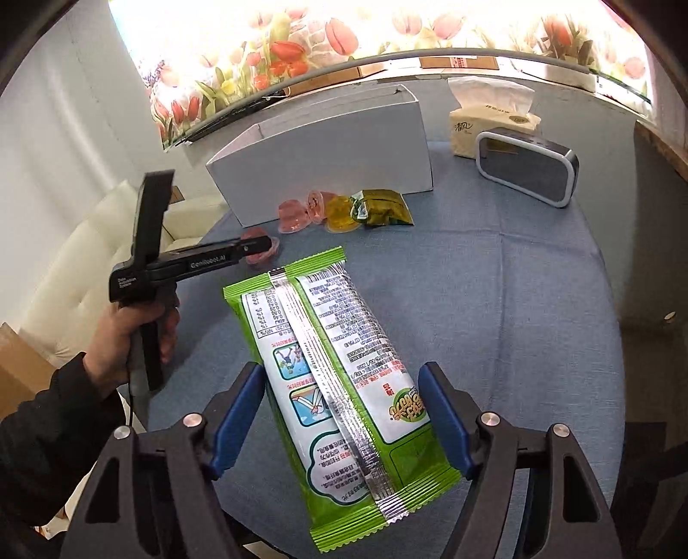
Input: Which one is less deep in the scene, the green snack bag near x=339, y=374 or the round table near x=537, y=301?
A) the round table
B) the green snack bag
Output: B
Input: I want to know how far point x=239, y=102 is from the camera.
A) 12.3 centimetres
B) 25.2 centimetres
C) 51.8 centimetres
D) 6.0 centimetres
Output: C
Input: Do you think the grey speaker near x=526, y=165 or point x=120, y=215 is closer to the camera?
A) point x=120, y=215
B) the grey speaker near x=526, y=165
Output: B
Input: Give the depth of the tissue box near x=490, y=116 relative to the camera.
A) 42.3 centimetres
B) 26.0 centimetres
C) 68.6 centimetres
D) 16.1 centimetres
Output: B
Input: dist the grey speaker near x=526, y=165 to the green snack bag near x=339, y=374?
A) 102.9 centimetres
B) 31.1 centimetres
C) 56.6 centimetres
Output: B
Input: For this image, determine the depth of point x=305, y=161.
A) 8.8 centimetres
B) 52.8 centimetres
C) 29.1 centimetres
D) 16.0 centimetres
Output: C
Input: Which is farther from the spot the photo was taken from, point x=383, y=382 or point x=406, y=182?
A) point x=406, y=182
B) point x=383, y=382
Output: A
